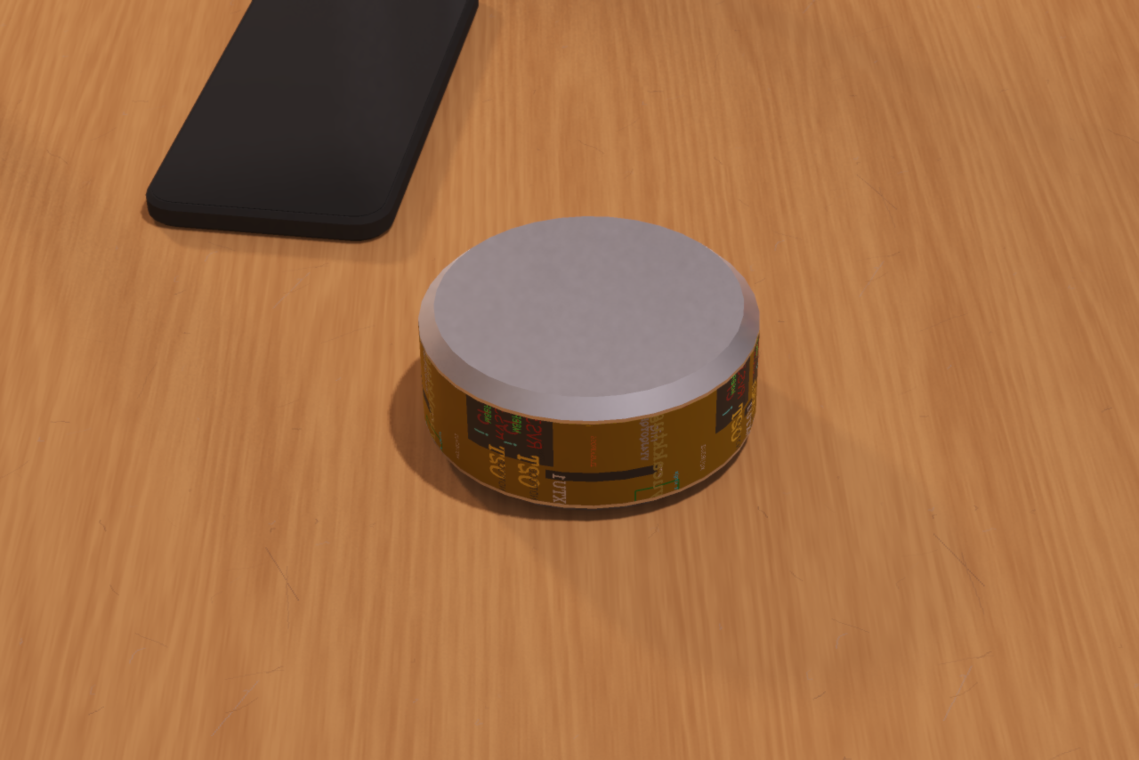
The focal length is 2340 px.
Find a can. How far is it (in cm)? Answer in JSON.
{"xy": [589, 362], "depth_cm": 56.0}
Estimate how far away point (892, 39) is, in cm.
75.4
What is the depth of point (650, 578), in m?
0.55
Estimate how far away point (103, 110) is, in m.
0.72
